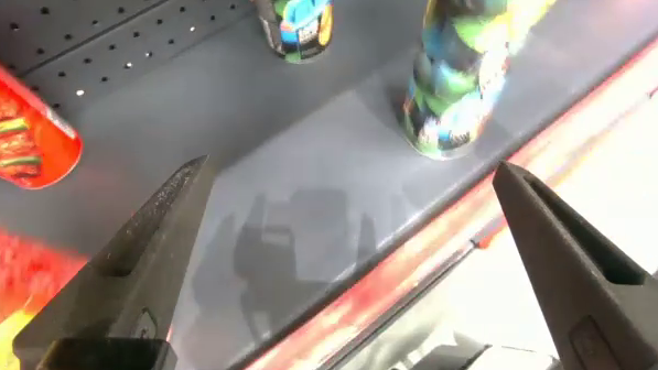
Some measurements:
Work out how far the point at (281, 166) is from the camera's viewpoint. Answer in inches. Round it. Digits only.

12

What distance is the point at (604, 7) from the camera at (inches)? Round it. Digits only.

16

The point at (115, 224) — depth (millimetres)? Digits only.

294

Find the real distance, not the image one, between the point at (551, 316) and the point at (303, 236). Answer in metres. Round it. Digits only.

0.20

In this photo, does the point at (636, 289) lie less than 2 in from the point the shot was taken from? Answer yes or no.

No.

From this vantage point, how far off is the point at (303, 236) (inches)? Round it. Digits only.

11

